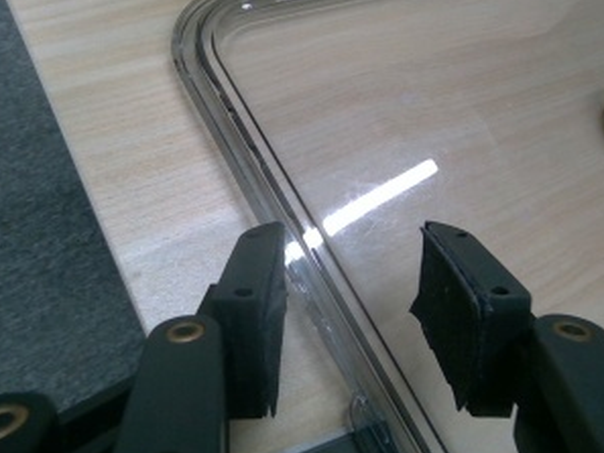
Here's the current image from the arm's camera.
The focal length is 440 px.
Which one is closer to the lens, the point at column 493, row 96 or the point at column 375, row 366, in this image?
the point at column 375, row 366
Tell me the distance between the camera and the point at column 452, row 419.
about 106 mm
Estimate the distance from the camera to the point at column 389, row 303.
about 116 mm
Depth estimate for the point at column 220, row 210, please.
about 116 mm
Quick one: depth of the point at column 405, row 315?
about 115 mm
